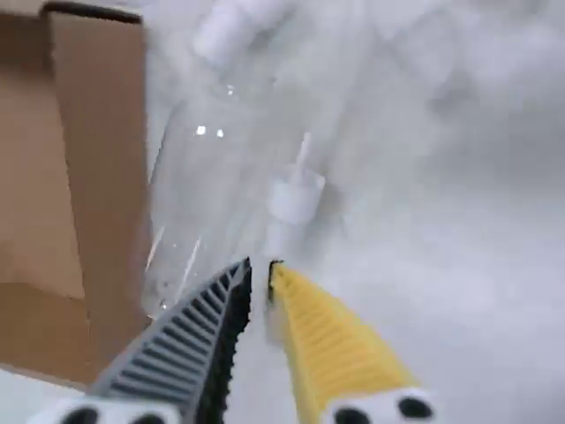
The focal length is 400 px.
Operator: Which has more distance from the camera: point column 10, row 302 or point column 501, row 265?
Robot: point column 10, row 302
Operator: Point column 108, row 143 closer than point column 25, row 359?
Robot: Yep.
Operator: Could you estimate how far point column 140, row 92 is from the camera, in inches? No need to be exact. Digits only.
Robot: 7
